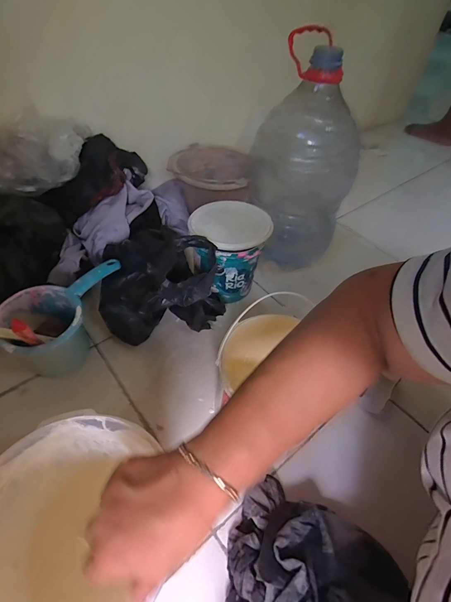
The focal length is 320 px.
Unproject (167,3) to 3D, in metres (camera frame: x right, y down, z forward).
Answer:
(-0.169, -0.873, 0.930)

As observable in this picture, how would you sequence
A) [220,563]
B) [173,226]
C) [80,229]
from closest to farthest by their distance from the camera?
[220,563] → [80,229] → [173,226]

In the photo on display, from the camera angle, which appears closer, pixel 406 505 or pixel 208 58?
pixel 406 505

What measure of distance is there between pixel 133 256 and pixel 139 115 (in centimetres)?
86.4

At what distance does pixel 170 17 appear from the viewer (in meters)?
0.960

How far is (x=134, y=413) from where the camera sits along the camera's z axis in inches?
22.01

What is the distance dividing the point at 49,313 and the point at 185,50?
3.063ft

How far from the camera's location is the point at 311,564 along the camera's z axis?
0.394 meters

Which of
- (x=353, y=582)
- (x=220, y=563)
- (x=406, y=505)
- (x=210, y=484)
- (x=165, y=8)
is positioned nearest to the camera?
(x=210, y=484)

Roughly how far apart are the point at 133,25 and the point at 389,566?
4.778 ft

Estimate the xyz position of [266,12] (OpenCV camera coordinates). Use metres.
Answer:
(0.094, -0.660, 0.726)

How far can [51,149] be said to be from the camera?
0.637m

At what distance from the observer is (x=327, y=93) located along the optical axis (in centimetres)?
57.0

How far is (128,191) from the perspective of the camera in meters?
0.736

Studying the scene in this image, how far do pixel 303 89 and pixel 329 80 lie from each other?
1.97 inches

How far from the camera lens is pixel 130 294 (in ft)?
1.982

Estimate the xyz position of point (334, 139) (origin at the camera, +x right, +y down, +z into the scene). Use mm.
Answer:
(202, -301, 590)

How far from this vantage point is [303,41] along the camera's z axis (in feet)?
1.849

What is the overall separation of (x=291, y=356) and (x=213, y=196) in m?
0.641

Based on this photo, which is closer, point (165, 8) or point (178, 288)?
point (178, 288)

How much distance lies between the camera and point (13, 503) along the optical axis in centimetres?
36.1

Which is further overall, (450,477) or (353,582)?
(353,582)

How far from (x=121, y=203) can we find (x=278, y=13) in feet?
1.795
